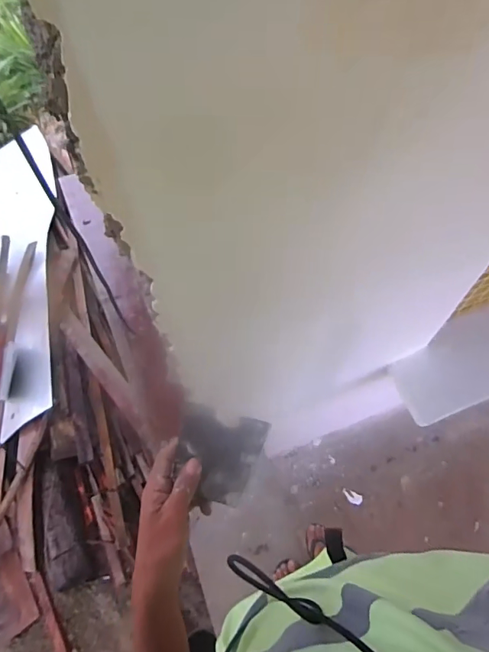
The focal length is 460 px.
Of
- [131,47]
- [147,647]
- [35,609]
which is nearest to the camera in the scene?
[131,47]

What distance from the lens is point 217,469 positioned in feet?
1.652

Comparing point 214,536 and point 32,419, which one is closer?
point 214,536

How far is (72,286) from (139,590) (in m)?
2.557

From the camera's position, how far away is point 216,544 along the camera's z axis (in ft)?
4.700

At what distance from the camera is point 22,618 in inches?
84.36

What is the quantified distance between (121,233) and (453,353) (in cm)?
116.3

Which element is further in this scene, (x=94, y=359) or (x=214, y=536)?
(x=94, y=359)

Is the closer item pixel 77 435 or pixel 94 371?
pixel 77 435

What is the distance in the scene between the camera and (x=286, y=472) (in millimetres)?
1898

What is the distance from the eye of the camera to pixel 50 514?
7.306ft

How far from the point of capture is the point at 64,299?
2727 millimetres

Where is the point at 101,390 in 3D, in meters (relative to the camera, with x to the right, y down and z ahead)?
(-0.774, 0.349, 2.479)

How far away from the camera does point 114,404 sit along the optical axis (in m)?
2.448

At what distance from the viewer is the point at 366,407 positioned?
2013mm

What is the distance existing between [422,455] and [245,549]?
0.951 m

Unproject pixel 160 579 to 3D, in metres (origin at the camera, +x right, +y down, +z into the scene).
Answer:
(-0.081, 0.246, 0.445)

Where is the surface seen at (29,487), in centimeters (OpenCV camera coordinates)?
(-107.1, 80.5, 228.4)

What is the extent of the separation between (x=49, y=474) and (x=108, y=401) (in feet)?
1.475

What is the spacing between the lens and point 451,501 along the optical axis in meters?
1.914

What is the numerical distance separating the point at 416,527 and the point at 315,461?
47.9 cm

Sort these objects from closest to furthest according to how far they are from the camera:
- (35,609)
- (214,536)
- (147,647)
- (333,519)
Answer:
(147,647)
(214,536)
(333,519)
(35,609)

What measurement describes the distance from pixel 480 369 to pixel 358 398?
69.2cm
